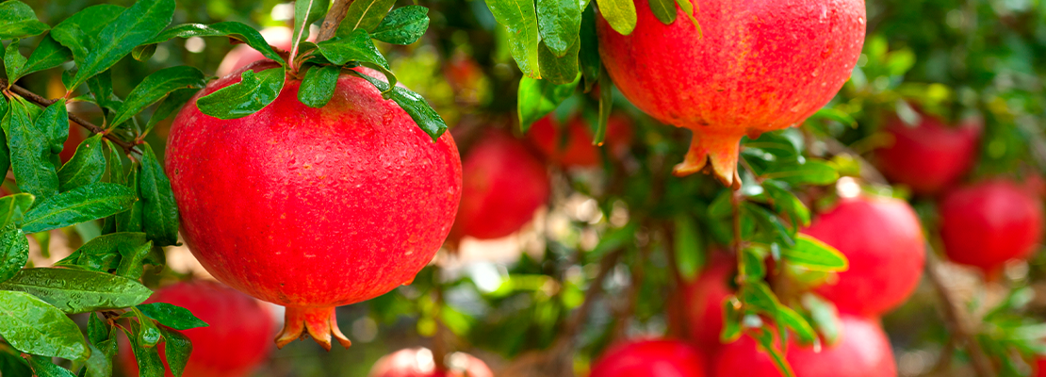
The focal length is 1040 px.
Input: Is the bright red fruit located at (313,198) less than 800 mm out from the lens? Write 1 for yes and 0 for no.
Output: 1
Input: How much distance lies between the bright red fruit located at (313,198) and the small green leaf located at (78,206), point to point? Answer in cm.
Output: 7.6
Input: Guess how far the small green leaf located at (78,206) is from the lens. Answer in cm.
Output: 34.2
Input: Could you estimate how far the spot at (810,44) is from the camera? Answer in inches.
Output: 14.6
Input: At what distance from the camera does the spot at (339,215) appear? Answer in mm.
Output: 350
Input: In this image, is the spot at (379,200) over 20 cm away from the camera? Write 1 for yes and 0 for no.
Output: 1
